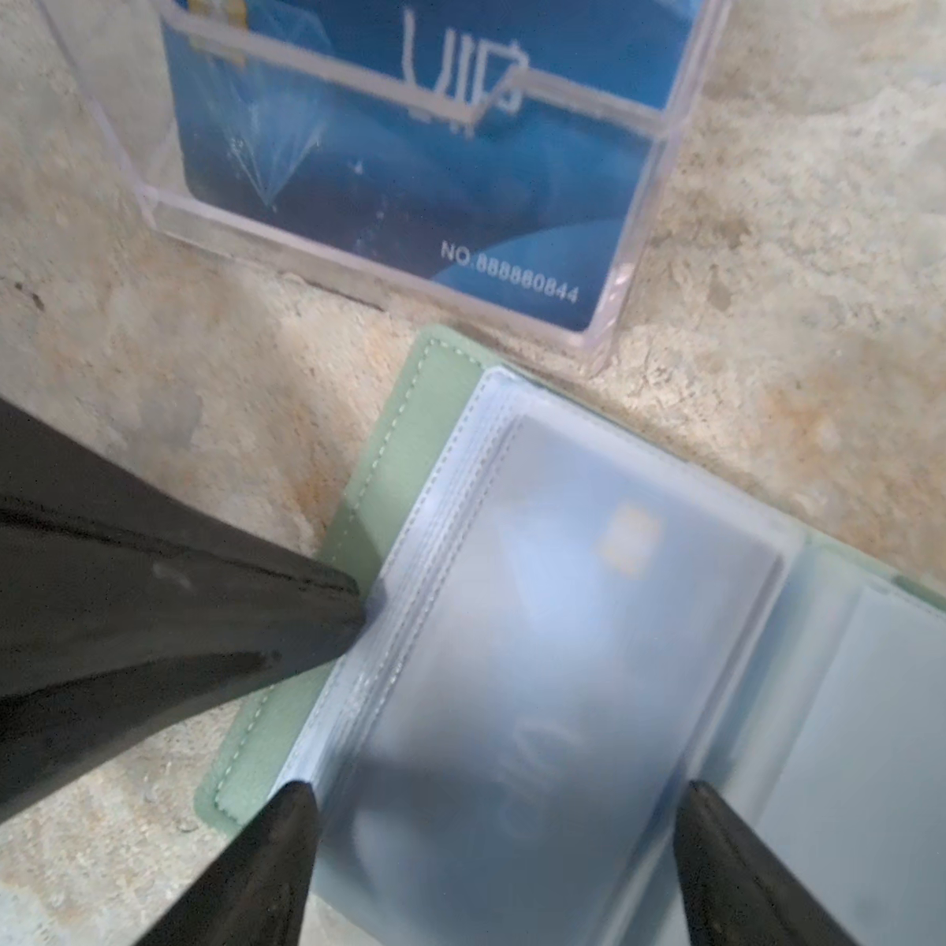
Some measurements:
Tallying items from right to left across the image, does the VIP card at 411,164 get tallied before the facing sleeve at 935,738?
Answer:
No
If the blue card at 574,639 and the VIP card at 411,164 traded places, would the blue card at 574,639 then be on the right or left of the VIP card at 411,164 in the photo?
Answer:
Left
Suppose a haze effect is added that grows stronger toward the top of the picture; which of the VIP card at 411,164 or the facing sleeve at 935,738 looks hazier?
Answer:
The VIP card
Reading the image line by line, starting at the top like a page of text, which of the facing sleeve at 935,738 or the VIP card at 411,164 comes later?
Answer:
The facing sleeve
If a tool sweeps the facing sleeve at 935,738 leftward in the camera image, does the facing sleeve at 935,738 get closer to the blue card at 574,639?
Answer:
Yes
